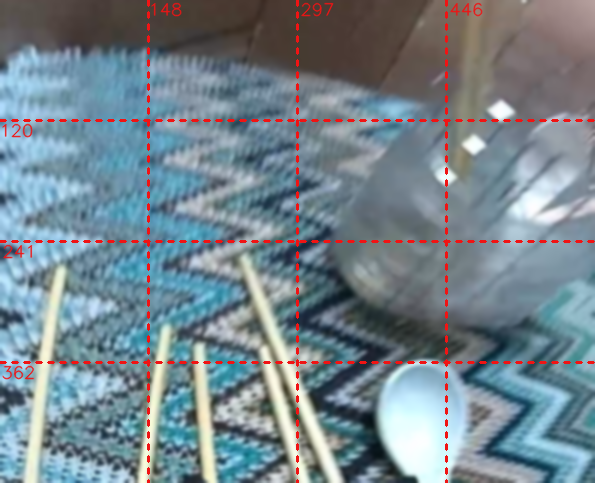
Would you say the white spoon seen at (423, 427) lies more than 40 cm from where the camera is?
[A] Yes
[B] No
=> B
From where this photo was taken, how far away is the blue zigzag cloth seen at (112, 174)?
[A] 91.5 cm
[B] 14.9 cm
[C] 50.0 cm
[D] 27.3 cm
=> D
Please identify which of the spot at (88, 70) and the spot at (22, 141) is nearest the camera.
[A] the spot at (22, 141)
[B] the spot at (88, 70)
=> A
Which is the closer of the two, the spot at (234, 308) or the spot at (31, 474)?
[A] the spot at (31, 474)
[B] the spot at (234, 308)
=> A
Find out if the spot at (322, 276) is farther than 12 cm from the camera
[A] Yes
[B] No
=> A
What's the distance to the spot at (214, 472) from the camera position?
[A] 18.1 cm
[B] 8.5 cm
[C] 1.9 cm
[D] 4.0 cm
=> A
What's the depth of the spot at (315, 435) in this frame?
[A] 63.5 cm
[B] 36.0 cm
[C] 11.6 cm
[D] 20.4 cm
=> D
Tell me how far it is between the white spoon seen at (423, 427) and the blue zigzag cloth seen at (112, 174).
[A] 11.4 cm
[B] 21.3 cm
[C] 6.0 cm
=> B
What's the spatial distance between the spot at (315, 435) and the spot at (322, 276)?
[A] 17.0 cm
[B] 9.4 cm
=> B
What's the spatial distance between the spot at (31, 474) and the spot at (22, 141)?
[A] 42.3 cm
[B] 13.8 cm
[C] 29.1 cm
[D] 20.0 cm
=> D
